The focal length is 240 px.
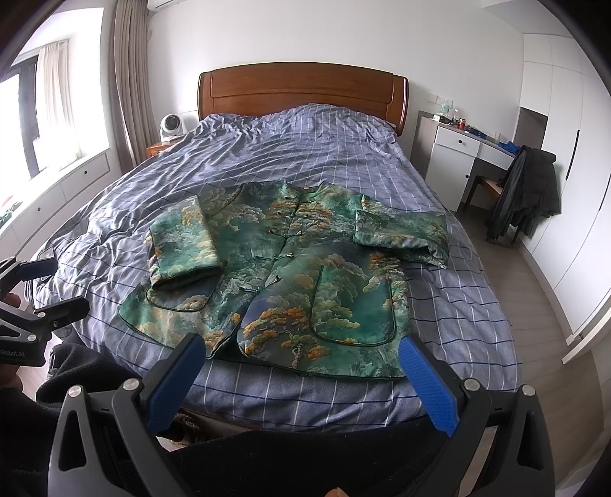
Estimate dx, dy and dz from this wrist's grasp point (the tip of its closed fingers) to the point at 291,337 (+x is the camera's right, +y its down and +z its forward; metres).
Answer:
(-0.014, 0.065, 0.189)

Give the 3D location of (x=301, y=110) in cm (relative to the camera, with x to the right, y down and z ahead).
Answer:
(0.4, -106.1, 136.7)

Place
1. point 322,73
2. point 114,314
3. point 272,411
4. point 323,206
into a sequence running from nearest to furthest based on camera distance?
1. point 272,411
2. point 114,314
3. point 323,206
4. point 322,73

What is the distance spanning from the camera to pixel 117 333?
1.059 feet

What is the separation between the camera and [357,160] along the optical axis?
3.287 ft

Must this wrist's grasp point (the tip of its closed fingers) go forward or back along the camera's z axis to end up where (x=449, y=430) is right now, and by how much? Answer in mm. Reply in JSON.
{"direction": "back", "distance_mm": 73}

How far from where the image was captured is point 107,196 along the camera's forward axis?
26.74 inches

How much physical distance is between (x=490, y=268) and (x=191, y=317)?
1725 mm

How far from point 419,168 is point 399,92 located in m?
0.656

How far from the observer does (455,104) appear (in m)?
1.349

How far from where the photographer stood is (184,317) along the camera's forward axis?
34.0 cm

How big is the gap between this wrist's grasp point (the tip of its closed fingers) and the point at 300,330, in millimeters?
209

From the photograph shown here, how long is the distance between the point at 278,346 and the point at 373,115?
1.844 metres

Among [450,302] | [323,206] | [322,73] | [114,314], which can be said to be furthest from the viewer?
[322,73]

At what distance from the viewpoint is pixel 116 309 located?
353mm

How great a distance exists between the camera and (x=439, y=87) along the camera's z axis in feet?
4.213

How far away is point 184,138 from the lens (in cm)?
120.3

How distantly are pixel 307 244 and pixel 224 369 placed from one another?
289 millimetres

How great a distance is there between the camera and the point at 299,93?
1449 millimetres

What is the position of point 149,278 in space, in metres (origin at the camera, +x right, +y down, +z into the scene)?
(-0.291, 0.027, 0.385)

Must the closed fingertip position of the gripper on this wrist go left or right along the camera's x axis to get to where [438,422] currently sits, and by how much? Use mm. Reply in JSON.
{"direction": "right", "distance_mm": 54}

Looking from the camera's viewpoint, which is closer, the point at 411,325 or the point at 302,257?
the point at 411,325

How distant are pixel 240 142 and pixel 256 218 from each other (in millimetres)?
885

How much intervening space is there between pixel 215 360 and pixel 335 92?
186.6cm

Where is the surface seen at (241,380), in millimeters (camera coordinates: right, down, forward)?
(-87, 170, 307)

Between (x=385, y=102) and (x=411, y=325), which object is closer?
(x=411, y=325)

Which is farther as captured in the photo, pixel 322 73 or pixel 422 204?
pixel 322 73
